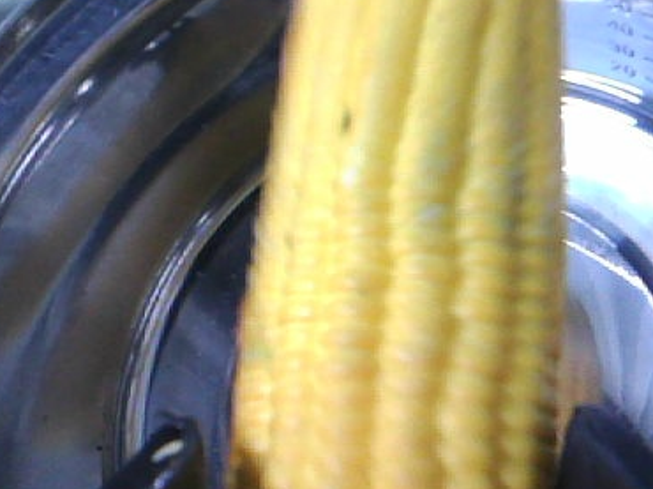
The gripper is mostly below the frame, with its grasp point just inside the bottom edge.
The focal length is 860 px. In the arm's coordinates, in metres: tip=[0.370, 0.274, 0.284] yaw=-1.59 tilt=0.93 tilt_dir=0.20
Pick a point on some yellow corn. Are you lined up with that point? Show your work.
Yellow corn: pixel (415, 242)
Going straight down, the gripper lands at: (382, 475)
Offset right in the picture ≈ 0.012 m
Offset up in the picture ≈ 0.022 m
Picture right, in the arm's axes = (cos(yaw), sin(yaw)) = (cos(-1.59), sin(-1.59)) = (-0.019, -1.000)
Picture up, in the arm's axes = (-sin(yaw), cos(yaw)) = (1.000, -0.019)
Move = offset right × picture right + offset up × picture up = 0.012 × (-0.019, -1.000) + 0.022 × (1.000, -0.019) = (0.022, -0.012) m
Goal = tip + move = (0.370, 0.274) + (0.022, -0.012) = (0.392, 0.262) m
Length of the move = √(0.022² + (-0.012)²) = 0.025 m
Lined up (within 0.02 m)? 0.025 ≥ 0.02, so no
